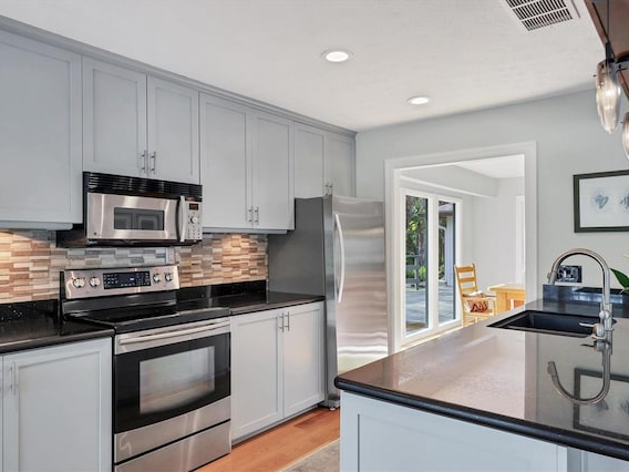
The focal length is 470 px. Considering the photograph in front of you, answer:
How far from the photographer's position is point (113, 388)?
7.78ft

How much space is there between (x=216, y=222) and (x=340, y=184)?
1491 millimetres

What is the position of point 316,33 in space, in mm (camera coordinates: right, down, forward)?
(9, -1010, 2365)

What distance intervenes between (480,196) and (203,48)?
5.91m

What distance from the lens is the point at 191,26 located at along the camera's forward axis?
229 centimetres

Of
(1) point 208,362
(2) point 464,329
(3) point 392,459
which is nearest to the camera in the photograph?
(3) point 392,459

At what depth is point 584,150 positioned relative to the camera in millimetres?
3284

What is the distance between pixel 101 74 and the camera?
264 centimetres

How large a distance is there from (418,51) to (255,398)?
2361 mm

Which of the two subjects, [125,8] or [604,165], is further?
[604,165]

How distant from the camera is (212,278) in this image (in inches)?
141

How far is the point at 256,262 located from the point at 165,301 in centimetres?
97

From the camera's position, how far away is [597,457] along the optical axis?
51.0 inches

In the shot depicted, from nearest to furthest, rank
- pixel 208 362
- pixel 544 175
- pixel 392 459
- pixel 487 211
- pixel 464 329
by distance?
1. pixel 392 459
2. pixel 464 329
3. pixel 208 362
4. pixel 544 175
5. pixel 487 211

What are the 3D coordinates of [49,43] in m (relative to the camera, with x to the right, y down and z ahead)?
(-1.35, -0.98, 2.43)

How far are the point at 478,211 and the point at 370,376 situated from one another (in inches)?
271

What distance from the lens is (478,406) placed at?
3.66 ft

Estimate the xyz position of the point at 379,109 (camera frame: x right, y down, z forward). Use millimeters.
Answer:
(509, -994, 3704)

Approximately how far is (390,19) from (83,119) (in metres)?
1.67

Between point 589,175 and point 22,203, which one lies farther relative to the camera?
point 589,175

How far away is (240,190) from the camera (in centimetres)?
343

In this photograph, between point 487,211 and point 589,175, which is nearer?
point 589,175

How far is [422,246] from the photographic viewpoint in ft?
20.2
